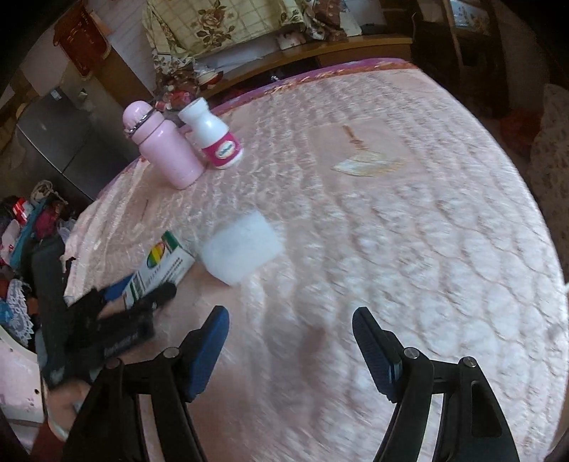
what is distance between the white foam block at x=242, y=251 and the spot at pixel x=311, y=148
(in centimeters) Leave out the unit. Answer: 16.2
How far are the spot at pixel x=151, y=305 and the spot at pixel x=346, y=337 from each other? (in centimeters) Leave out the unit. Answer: 16.9
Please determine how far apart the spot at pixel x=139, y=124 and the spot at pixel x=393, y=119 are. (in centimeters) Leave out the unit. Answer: 33.9
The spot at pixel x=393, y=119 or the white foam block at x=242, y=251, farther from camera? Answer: spot at pixel x=393, y=119
